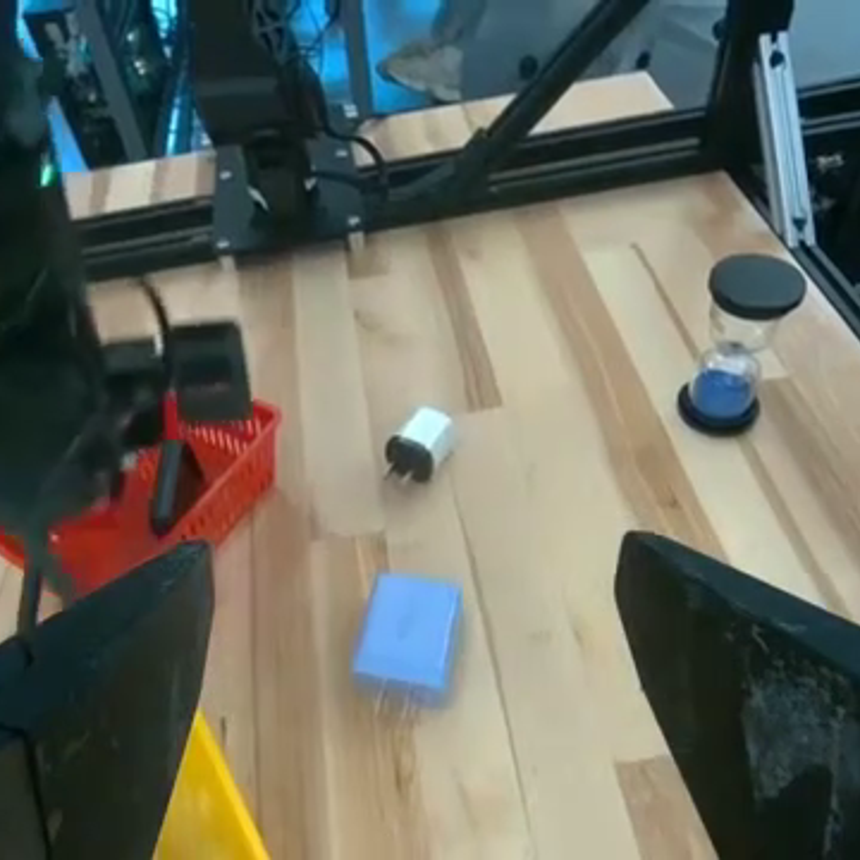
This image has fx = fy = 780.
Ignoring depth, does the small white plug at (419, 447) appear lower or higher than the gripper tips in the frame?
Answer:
In the frame, the small white plug at (419, 447) appears higher than the gripper tips.
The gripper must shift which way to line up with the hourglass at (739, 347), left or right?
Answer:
Confirmed: right.
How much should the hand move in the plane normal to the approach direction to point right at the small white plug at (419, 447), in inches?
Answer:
You'd move 1 inch to the right and 4 inches down.
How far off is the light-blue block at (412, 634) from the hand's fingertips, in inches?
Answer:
Around 11 inches to the light-blue block at (412, 634).
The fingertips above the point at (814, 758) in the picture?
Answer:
Yes.
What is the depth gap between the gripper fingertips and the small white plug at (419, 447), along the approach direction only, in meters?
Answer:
Approx. 0.32 meters.
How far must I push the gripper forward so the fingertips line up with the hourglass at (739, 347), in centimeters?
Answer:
Something like 32 centimeters.
